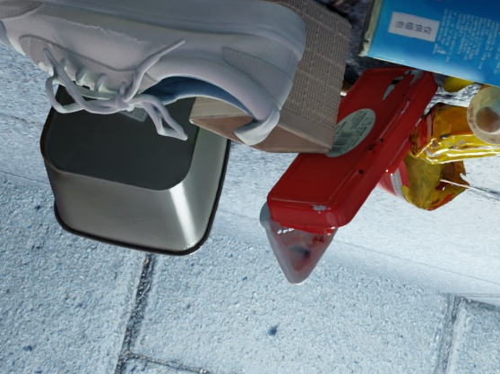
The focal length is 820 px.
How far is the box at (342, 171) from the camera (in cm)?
70.0
